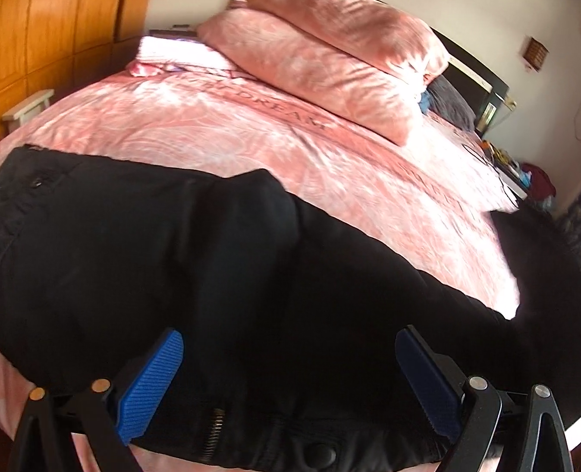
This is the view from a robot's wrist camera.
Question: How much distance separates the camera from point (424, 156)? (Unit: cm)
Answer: 65.8 cm

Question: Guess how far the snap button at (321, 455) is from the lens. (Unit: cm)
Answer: 11.9 cm

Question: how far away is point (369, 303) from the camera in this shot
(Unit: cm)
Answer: 19.9 cm

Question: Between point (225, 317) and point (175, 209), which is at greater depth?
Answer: point (175, 209)

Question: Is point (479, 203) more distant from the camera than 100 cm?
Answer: no

